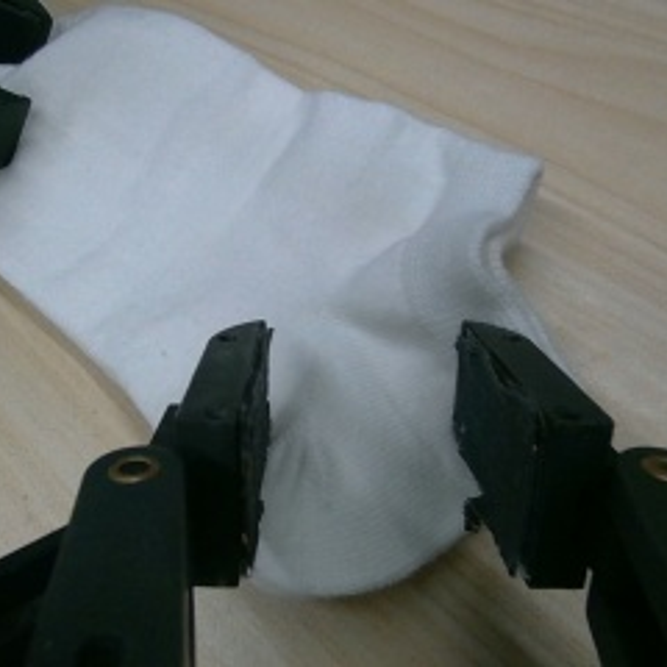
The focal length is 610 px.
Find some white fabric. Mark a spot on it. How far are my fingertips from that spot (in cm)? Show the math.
Where the fingertips would meet: pixel (358, 368), depth ≈ 11.2 cm
White fabric: pixel (215, 198), depth ≈ 13.2 cm
Forward = object depth - fingertip depth = 13.2 - 11.2 = 2.0 cm
Right of the fingertips ≈ -2.9 cm
Down from the fingertips ≈ -3.6 cm
Straight-line distance = √(forward² + right² + down²) = √(2.0² + (-2.9)² + (-3.6)²) = 5.0 cm
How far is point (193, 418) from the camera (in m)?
0.07
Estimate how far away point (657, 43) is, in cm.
14.7
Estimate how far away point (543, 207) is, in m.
0.13
